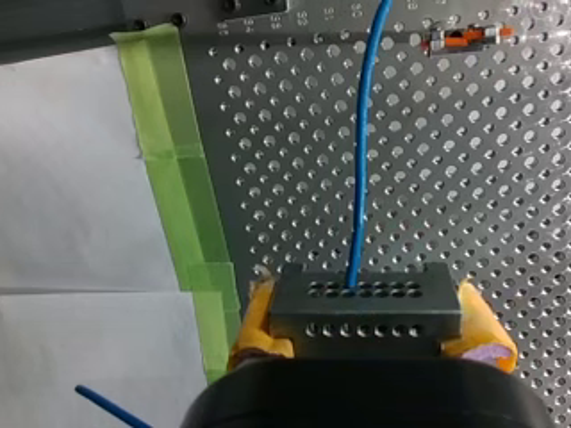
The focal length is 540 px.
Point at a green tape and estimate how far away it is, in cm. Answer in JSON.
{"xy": [152, 59], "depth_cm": 41.2}
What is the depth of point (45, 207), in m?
0.464
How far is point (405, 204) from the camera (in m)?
0.436
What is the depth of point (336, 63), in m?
0.402
